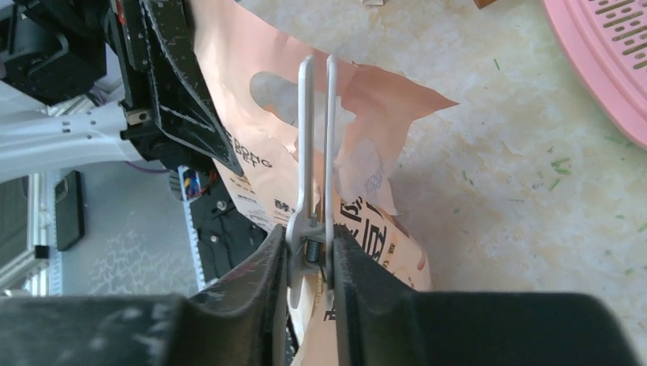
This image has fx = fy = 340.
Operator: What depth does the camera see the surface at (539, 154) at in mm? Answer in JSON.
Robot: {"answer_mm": 336}
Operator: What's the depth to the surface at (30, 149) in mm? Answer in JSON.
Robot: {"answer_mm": 381}
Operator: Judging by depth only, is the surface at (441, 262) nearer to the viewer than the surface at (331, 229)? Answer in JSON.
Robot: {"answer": false}
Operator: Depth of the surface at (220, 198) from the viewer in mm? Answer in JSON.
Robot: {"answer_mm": 508}
